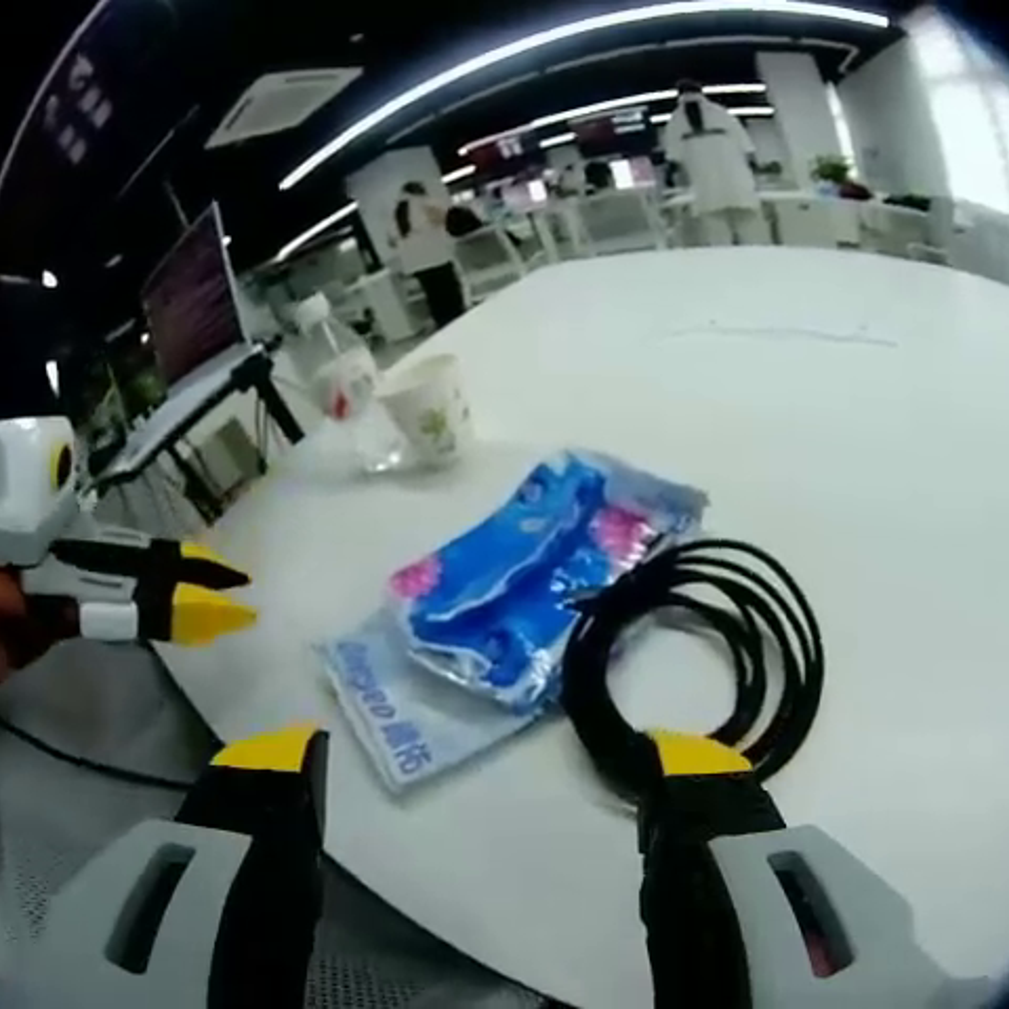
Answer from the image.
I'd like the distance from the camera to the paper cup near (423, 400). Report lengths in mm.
approx. 340 millimetres
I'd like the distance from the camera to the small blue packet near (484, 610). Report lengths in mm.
approx. 204 millimetres
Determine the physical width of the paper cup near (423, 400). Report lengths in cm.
approx. 6.0 centimetres
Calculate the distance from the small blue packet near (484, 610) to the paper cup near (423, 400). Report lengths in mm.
approx. 198 millimetres
